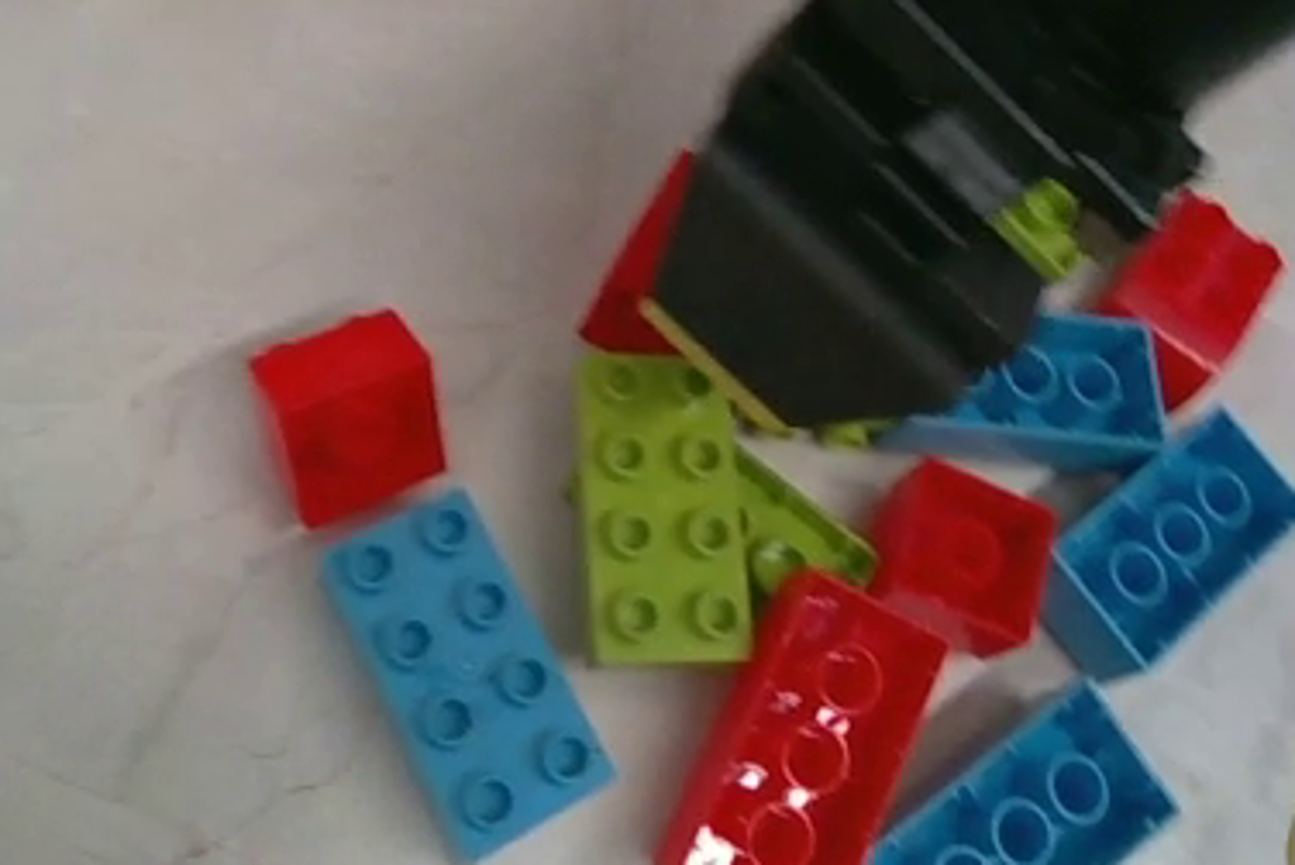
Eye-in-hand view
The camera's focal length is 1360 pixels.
Moving the red lego near 783,804 over to the blue brick near 477,701 requires a horizontal shift in the frame to the left.
In camera directions, the red lego near 783,804 must be moved to the lime green lego near 662,487 by 2.1 cm left, 5.5 cm up and 2.5 cm forward.
Along the image's vertical axis, the lime green lego near 662,487 is displaced from the blue brick near 477,701 in this direction: up.
